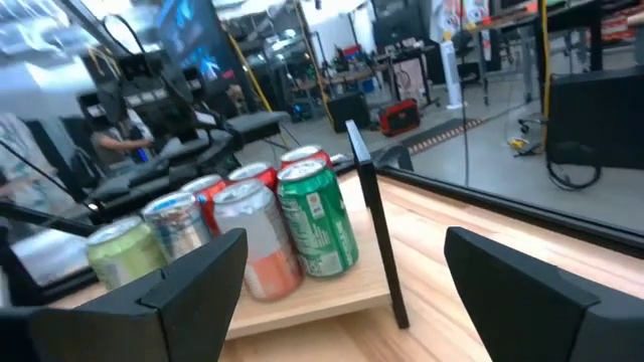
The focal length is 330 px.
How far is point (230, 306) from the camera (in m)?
0.092
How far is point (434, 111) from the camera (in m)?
4.279
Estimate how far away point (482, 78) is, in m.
3.892
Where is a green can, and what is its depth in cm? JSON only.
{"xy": [309, 195], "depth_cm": 31.8}
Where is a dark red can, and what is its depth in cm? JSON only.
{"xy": [206, 186], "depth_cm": 38.9}
